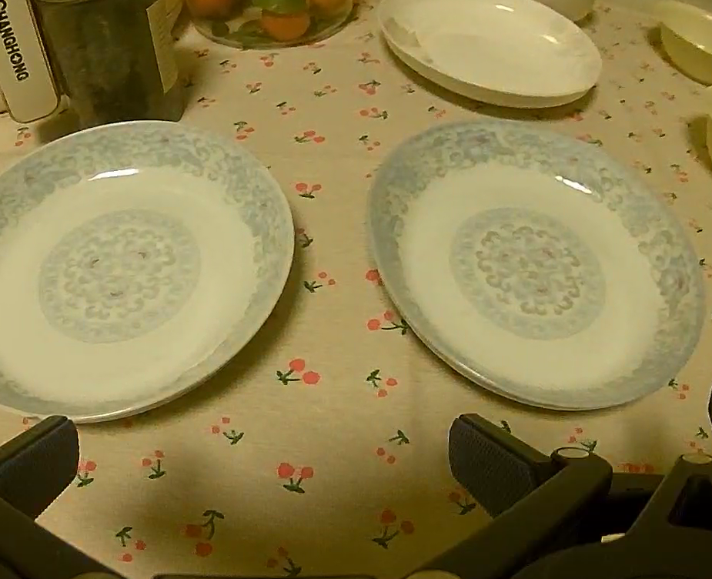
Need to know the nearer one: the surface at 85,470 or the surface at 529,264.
surface at 85,470
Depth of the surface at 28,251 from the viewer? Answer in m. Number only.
0.251
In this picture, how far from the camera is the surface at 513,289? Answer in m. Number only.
0.260
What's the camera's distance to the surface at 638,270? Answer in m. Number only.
0.274
